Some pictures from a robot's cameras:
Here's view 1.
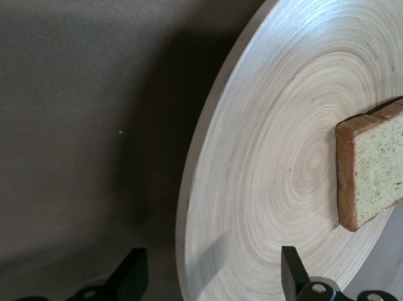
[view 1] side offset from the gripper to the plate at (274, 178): 1.6 inches right
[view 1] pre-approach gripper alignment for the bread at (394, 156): 6.5 inches right, 1.9 inches up
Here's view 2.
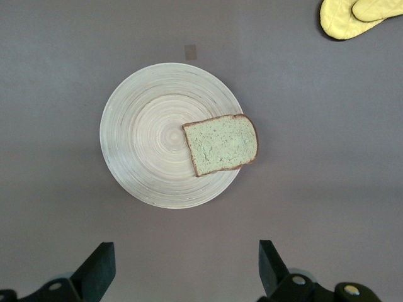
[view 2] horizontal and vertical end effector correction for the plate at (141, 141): 4.9 inches left, 2.3 inches up
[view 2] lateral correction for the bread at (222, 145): right
